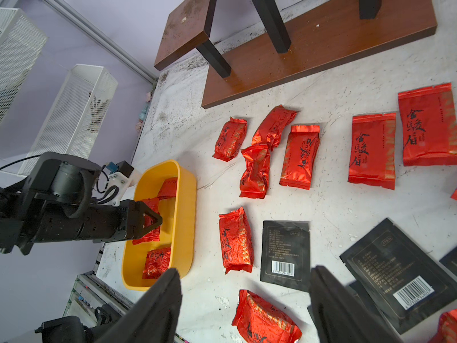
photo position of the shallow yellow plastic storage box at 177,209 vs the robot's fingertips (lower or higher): higher
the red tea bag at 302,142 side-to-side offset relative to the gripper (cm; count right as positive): 10
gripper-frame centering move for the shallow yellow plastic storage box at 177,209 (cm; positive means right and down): [-13, 15]
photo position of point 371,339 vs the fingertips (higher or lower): lower
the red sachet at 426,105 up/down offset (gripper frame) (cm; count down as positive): -4
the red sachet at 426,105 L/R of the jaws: right
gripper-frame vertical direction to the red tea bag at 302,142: down
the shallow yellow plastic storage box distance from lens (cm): 38
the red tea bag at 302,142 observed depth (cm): 33
